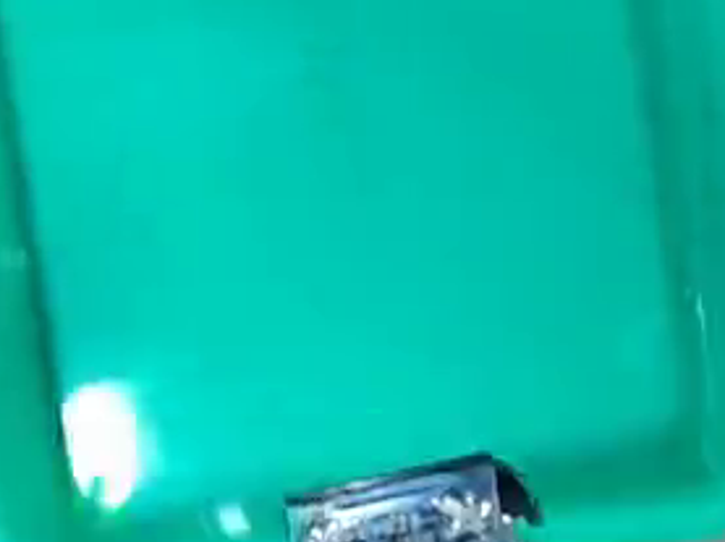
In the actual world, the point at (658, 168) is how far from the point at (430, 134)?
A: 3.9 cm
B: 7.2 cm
B: 7.2 cm
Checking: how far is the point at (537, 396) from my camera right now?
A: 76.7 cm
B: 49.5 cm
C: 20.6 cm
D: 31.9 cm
D: 31.9 cm
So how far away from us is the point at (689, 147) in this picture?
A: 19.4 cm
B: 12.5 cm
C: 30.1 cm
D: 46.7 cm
C: 30.1 cm
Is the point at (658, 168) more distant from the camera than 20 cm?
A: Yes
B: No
A: Yes
